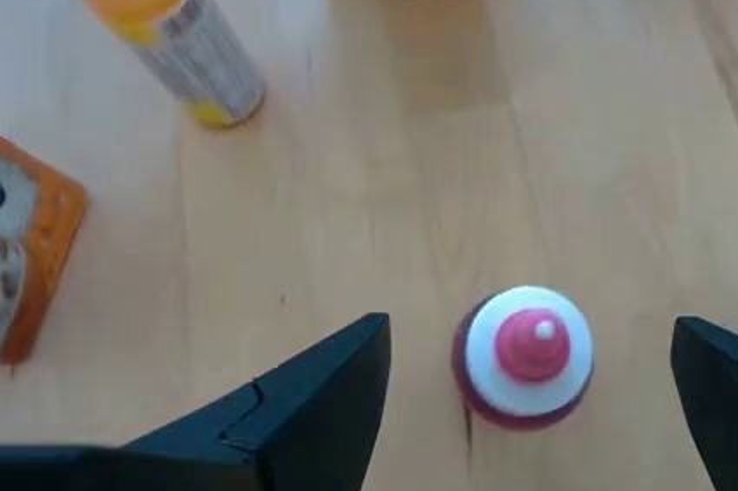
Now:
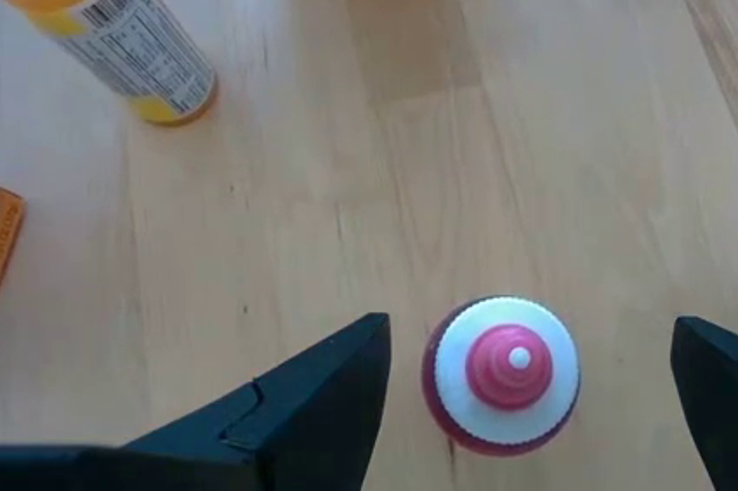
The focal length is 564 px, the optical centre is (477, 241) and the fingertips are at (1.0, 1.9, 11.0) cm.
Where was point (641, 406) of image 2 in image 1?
[648, 405]
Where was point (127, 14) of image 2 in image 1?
[196, 28]
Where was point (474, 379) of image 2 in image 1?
[502, 353]
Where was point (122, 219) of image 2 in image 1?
[176, 213]
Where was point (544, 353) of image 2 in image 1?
[565, 332]
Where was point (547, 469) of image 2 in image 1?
[557, 459]
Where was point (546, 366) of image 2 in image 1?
[566, 343]
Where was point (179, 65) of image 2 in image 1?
[236, 74]
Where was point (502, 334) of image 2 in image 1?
[529, 314]
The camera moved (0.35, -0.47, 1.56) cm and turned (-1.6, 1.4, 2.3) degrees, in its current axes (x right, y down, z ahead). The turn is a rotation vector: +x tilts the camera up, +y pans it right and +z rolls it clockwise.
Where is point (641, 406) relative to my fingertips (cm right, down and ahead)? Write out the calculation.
Match in image 1: (648, 405)
Lens distortion: small
Corrected for the turn = (648, 405) rotated by (1.6, -1.4, -2.3) degrees = (638, 380)
Parallax in y = 380 - 406 = -26 px
Pixels from centre = 380 - 241 = 139 px
Depth = (focal length · move down - pixels from centre · move ahead) / parallax = (564 · (-0.47) - 139 · 1.56) / (-26) = (-265.08 - 216.84) / (-26) = -481.92 / (-26) = 18.5 cm
Right of the camera = (x - centre x) · depth / focal length = (641 - 477) · 18.5 / 564 = 5.4 cm
Down from the camera = (y - centre y) · depth / focal length = (406 - 241) · 18.5 / 564 = 5.4 cm
From the fingertips = (right, down, depth) - fingertips = (5.4, 5.4, 18.5) - (1.0, 1.9, 11.0) = (4.4, 3.5, 7.5) cm
Between the fingers? no
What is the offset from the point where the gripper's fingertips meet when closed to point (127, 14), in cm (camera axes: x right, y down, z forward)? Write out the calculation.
Match in image 1: (196, 28)
Lens distortion: small
Corrected for the turn = (196, 28) rotated by (1.6, -1.4, -2.3) degrees = (167, 19)
Parallax in x = 167 - 127 = 40 px
Pixels from centre = 167 - 477 = -310 px
Depth = (focal length · move right - pixels from centre · move ahead) / parallax = (564 · 0.35 - (-310) · 1.56) / 40 = (197.4 - (-483.6)) / 40 = 681 / 40 = 17.0 cm
Right of the camera ≈ -10.7 cm
Down from the camera ≈ -6.9 cm
From the fingertips = (right, down, depth) - fingertips = (-10.7, -6.9, 17.0) - (1.0, 1.9, 11.0) = (-11.7, -8.8, 6.0) cm
Between the fingers? no
